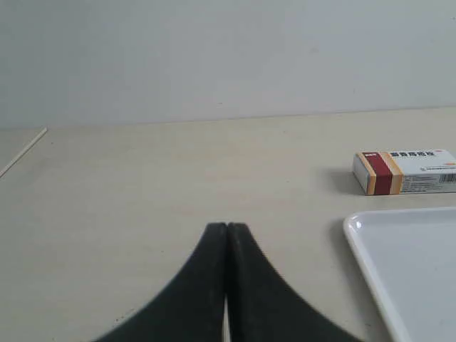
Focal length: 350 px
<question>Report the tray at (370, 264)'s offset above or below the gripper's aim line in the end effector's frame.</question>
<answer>down 0.153 meters</answer>
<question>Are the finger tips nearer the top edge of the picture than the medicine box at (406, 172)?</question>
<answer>no</answer>
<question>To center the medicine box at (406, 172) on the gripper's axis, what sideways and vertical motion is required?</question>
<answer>right 0.220 meters / down 0.101 meters</answer>
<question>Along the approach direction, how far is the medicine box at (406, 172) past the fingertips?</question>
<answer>0.301 meters</answer>
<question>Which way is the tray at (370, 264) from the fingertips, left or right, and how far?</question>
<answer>right 0.141 meters</answer>
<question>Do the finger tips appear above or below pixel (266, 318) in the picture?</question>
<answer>above</answer>
